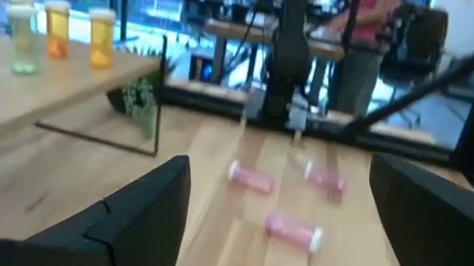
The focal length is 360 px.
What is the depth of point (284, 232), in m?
0.401
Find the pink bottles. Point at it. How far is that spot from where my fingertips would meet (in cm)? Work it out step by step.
Where the fingertips would meet: at (281, 170), depth ≈ 11.0 cm
Pink bottles: at (294, 230), depth ≈ 39.9 cm
Ahead = object depth - fingertip depth = 39.9 - 11.0 = 28.9 cm
Right of the fingertips ≈ 4.2 cm
Down from the fingertips ≈ 11.7 cm
Total distance = √(ahead² + right² + down²) = √(28.9² + 4.2² + 11.7²) = 31.5 cm
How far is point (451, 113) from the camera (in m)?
3.798
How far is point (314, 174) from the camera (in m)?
0.535
